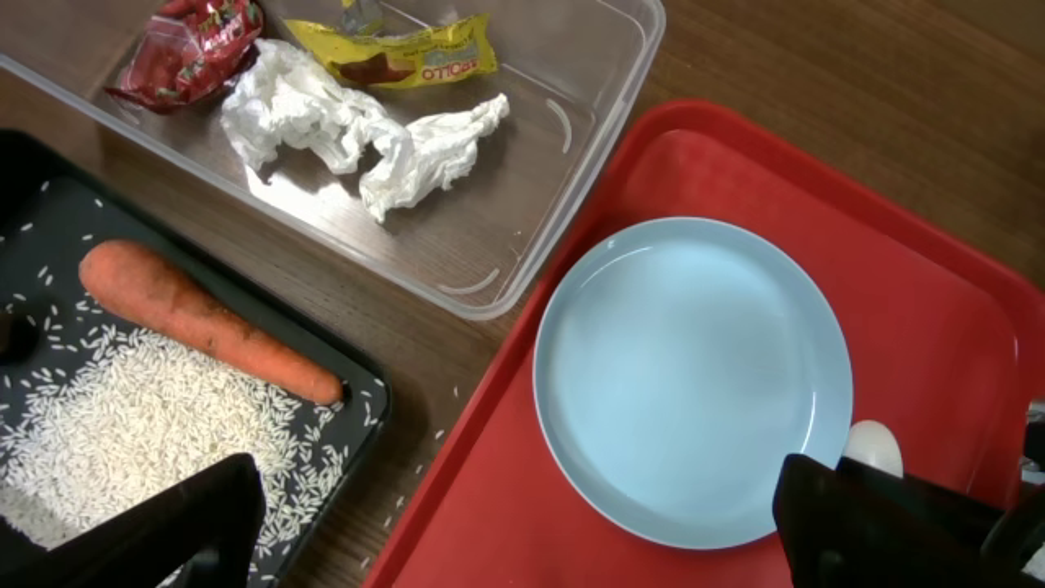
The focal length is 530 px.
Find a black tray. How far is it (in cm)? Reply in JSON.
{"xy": [56, 198], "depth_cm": 31.4}
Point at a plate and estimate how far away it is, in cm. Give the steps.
Pixel: (694, 374)
Edges: (582, 494), (798, 266)
Size in pixels = sqrt((798 - 582)^2 + (494 - 266)^2) = 314 px
Real size ≈ 18.5 cm
Depth = focal length * real size / size in pixels = 530 * 18.5 / 314 = 31.2 cm
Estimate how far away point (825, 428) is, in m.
0.306
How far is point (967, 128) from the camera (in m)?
0.371
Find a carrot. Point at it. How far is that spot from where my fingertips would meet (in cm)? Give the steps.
Where the fingertips would meet: at (517, 483), depth ≈ 9.5 cm
Carrot: at (133, 280), depth ≈ 27.5 cm
Forward = object depth - fingertip depth = 27.5 - 9.5 = 18.0 cm
Right of the fingertips ≈ -20.3 cm
Down from the fingertips ≈ -4.2 cm
Total distance = sqrt(forward^2 + right^2 + down^2) = sqrt(18.0^2 + (-20.3)^2 + (-4.2)^2) = 27.5 cm
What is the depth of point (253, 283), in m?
0.302
